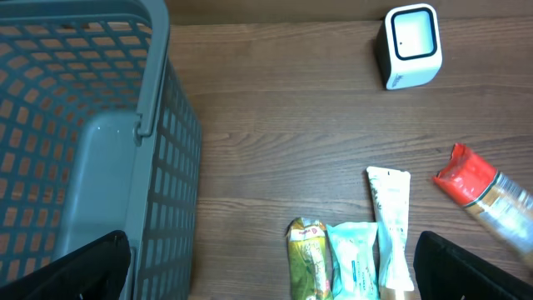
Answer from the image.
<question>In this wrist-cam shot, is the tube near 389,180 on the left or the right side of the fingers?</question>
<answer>Right for the tube near 389,180.</answer>
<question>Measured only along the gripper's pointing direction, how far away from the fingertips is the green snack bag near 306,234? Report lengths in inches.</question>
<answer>About 9.8 in.</answer>
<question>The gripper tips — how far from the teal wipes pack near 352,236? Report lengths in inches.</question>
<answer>14.7 in.</answer>
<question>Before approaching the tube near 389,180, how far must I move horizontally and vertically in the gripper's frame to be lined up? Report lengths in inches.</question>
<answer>In the gripper frame, pointing the fingers straight at the tube near 389,180 calls for a shift of 8.0 in to the right and 6.8 in down.</answer>
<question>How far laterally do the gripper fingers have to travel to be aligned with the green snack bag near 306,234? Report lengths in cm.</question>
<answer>Looks like 5.9 cm to the right.</answer>
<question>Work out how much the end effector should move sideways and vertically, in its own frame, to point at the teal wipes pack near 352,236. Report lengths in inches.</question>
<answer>It's 5.3 in to the right and 9.4 in down in the gripper's frame.</answer>
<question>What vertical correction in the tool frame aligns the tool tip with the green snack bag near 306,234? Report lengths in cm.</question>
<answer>It's 22.9 cm down.</answer>
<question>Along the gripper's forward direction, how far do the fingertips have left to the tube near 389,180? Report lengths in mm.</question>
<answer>315 mm ahead.</answer>
